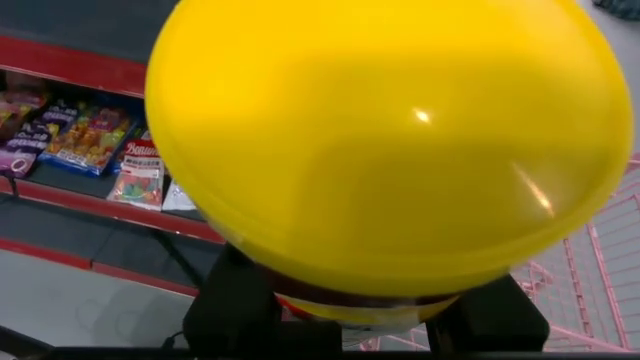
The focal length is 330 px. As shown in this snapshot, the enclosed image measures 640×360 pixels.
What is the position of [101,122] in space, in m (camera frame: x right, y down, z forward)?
(-0.536, -0.150, 0.811)

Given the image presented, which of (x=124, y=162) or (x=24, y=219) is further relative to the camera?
(x=24, y=219)

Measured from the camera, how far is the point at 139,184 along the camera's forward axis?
2.426 ft

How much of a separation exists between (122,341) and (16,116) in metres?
0.697

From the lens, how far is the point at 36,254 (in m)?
1.090

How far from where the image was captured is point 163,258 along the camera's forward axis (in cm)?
107.0

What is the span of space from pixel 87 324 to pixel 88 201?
522 millimetres

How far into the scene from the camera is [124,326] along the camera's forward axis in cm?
102.5

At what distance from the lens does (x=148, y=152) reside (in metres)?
0.756

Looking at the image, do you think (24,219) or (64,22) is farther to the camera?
(24,219)

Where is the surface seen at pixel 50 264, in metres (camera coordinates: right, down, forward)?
(-0.899, 0.272, 1.107)

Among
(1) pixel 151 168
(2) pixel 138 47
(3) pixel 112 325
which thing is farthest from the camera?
(3) pixel 112 325

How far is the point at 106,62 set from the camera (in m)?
0.381

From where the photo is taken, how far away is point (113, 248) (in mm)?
1082

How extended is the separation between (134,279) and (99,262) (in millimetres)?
127

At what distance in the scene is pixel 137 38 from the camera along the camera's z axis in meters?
0.398

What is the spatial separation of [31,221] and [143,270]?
449 millimetres

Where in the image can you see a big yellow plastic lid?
[390, 140]
